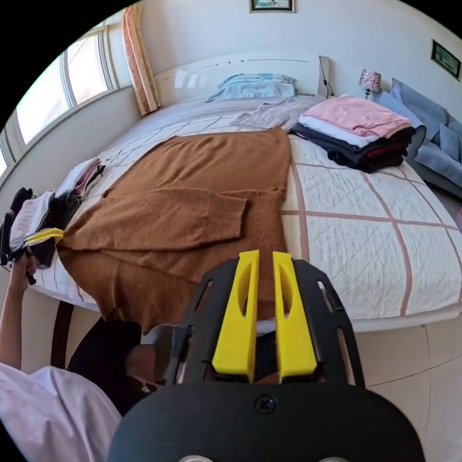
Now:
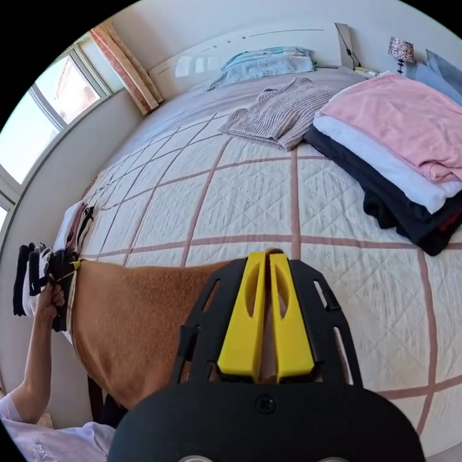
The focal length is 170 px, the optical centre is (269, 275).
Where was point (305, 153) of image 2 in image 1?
[292, 137]
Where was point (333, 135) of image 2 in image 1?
[310, 125]
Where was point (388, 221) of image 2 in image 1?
[341, 159]
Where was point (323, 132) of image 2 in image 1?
[304, 125]
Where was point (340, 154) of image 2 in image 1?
[313, 135]
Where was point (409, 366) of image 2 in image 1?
[370, 206]
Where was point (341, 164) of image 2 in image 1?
[313, 140]
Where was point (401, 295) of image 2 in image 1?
[353, 182]
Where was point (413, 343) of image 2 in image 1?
[368, 198]
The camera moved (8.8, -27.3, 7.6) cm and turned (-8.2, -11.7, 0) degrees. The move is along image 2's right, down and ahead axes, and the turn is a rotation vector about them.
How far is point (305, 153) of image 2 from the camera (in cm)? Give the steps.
Match in image 1: (292, 137)
Lens distortion: too large to triangulate
Estimated depth ≈ 28.3 cm
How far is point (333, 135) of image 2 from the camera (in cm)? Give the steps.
Match in image 1: (310, 125)
Lens distortion: too large to triangulate
Estimated depth ≈ 20.9 cm
